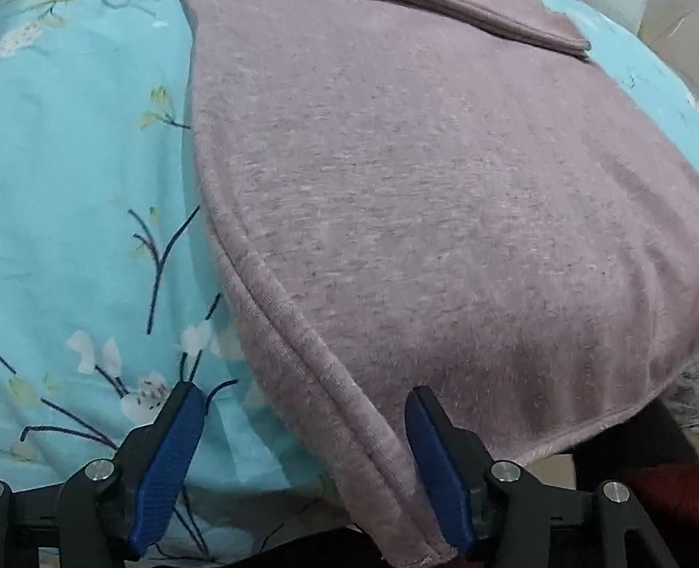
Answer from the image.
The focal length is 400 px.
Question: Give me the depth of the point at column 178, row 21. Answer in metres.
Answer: 0.209 m.

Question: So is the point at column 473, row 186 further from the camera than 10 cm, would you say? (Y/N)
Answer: Y.

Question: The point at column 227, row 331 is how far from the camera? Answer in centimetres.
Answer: 11.6 cm.

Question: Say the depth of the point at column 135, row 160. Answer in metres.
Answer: 0.137 m.

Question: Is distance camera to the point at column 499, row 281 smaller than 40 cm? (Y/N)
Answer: Y.

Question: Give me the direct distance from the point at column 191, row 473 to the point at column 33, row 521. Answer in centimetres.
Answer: 5.6 cm.

